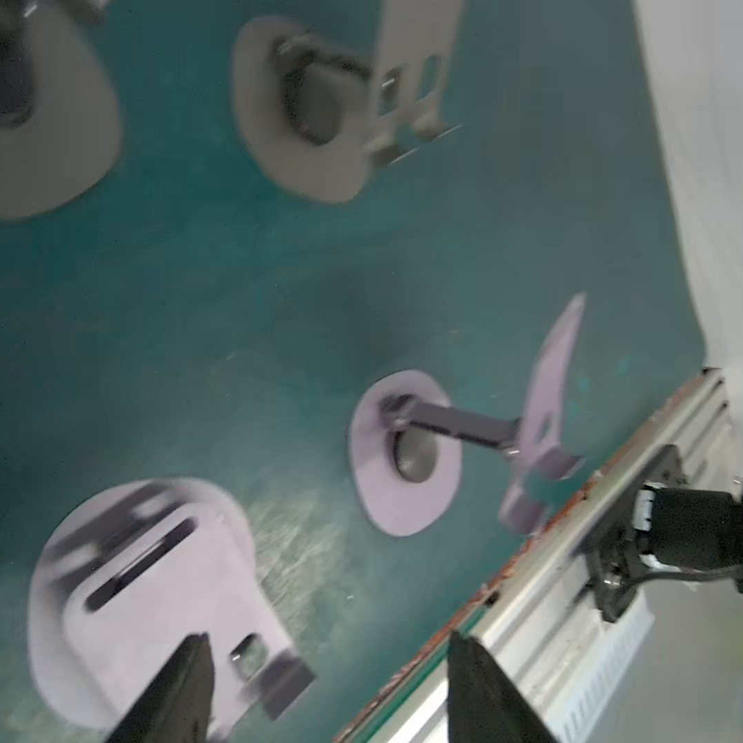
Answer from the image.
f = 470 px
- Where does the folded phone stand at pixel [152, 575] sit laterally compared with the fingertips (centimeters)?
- Around 6.3 centimeters left.
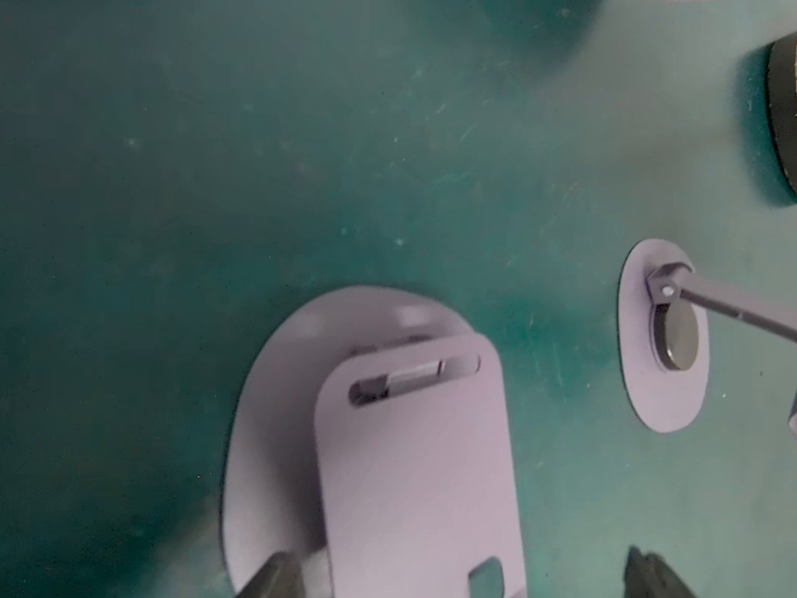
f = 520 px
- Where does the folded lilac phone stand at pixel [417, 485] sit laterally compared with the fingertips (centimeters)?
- Around 1.2 centimeters left.
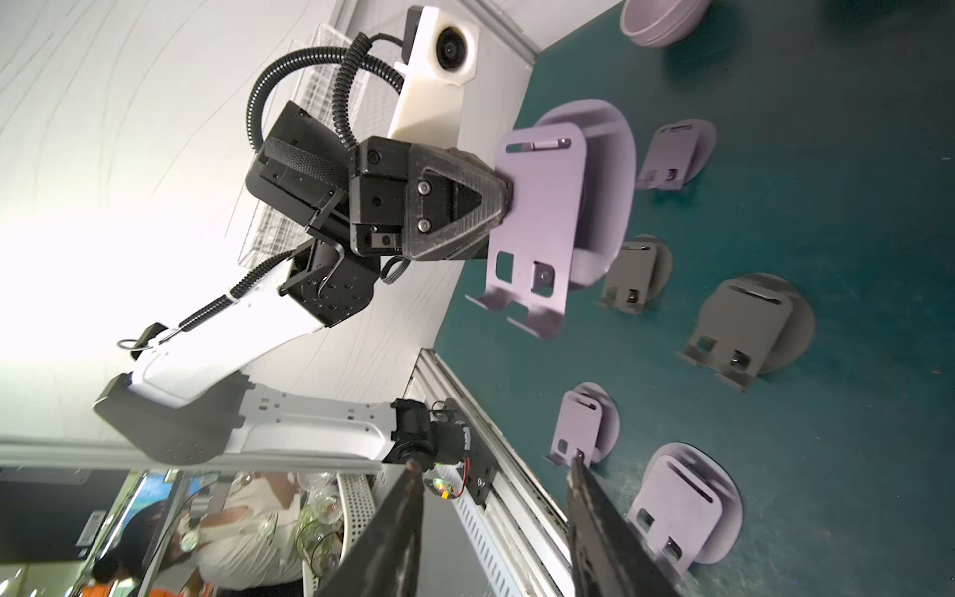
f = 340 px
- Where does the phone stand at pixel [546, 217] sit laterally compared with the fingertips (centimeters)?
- Around 2.0 centimeters right.
